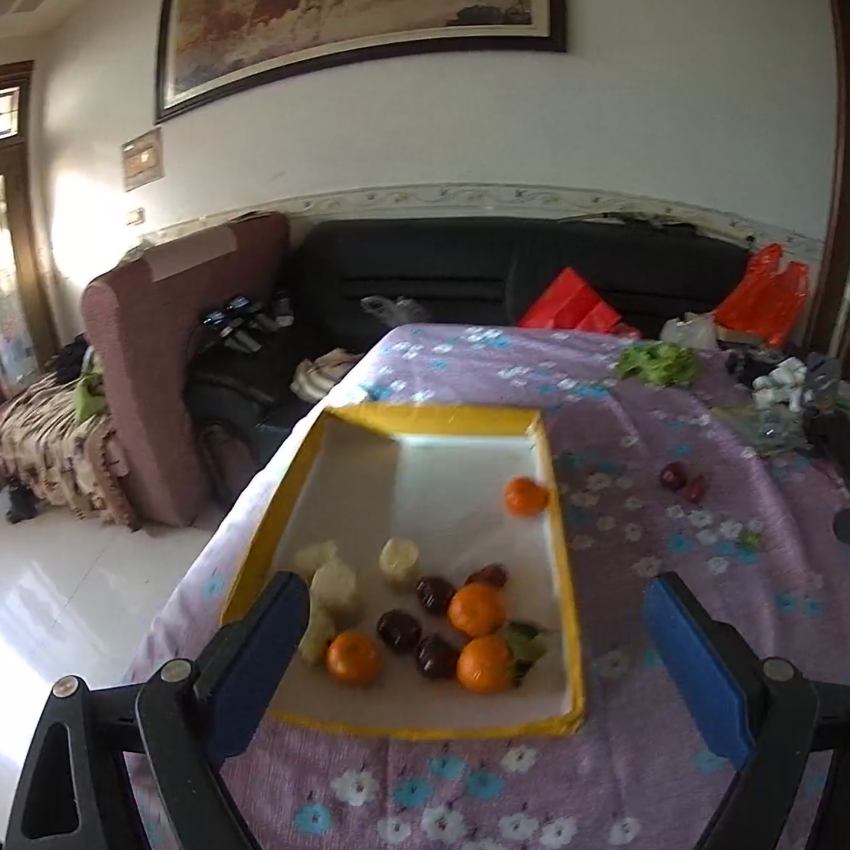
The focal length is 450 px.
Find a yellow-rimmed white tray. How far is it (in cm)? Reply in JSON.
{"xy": [373, 472], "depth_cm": 41.9}
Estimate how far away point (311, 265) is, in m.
1.47
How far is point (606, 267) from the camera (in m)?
1.39
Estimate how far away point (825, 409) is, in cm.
45.3
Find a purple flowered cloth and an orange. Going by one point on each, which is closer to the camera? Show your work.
Purple flowered cloth: at (595, 815), depth ≈ 18.3 cm
Orange: at (478, 606), depth ≈ 27.4 cm
Compare the depths: 18.3 < 27.4
Closer: purple flowered cloth
